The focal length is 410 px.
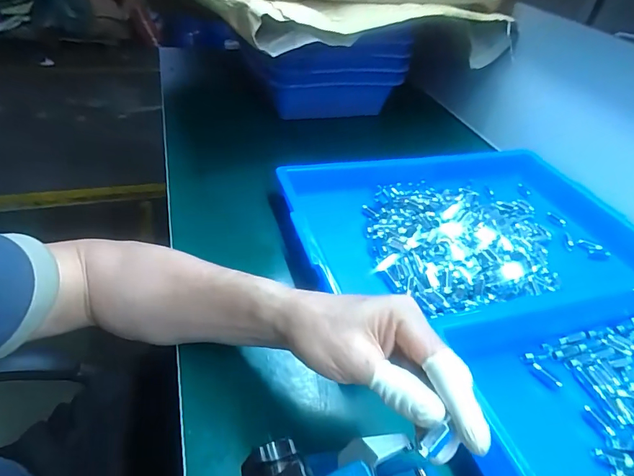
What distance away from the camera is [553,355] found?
0.40 meters

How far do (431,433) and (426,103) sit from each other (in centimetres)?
68.6

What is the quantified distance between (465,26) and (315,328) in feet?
1.90

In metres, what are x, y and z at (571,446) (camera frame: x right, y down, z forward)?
(0.211, 0.173, 0.343)

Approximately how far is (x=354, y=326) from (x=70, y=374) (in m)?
0.45

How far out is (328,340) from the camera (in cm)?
26.0

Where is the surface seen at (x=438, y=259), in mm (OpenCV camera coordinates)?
(138, 24, 470)

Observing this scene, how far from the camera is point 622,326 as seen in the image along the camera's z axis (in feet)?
1.44

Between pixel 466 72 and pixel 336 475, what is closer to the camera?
pixel 336 475

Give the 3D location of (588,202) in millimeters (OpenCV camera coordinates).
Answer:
(383, -50, 585)

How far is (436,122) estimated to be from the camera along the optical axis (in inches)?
31.66

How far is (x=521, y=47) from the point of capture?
0.66m

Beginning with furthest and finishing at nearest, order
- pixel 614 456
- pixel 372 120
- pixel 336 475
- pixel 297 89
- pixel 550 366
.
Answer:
pixel 372 120 > pixel 297 89 > pixel 550 366 > pixel 614 456 > pixel 336 475

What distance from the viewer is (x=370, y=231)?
518 millimetres

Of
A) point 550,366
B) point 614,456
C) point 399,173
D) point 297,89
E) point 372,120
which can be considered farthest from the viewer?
point 372,120

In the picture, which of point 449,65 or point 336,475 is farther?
point 449,65

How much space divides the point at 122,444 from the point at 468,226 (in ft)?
1.62

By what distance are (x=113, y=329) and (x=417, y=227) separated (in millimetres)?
343

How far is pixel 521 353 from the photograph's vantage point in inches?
15.82

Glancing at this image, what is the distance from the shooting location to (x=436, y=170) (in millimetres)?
619

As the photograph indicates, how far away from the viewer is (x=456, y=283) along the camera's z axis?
1.457ft

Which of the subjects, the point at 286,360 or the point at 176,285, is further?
the point at 286,360

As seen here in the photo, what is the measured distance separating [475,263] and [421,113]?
0.43 meters
